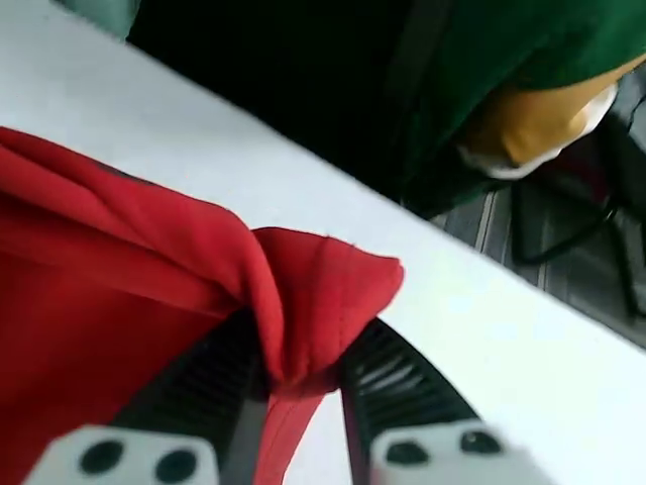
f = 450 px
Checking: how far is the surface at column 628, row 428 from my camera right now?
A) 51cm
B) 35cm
B
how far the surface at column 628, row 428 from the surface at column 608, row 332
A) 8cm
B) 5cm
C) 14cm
A
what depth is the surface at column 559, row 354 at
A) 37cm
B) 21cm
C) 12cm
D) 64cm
A
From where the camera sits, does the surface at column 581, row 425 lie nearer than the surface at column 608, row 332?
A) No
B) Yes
B
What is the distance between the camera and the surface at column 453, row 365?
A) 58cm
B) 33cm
B
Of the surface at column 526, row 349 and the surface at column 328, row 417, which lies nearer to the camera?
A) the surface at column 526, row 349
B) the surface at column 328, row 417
B
